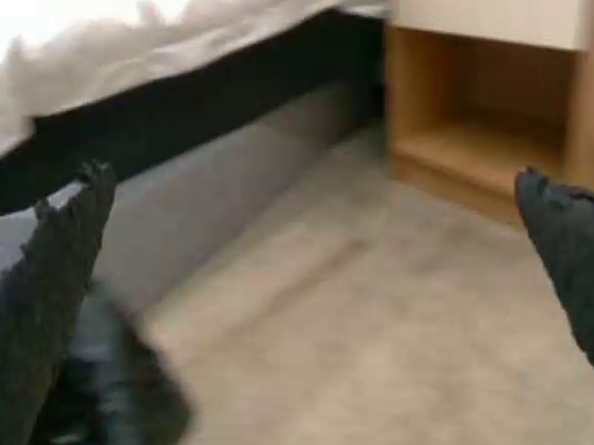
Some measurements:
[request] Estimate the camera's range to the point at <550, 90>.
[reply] Approximately 110.3 cm.
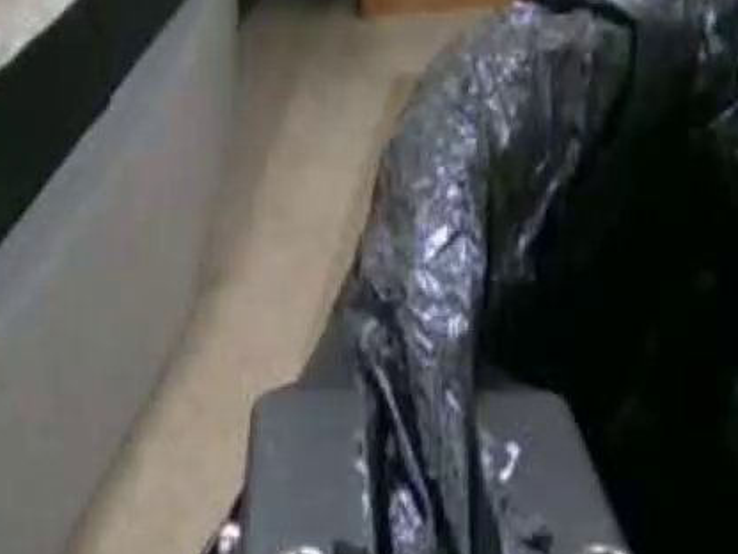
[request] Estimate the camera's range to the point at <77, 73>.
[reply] Approximately 71.6 cm.
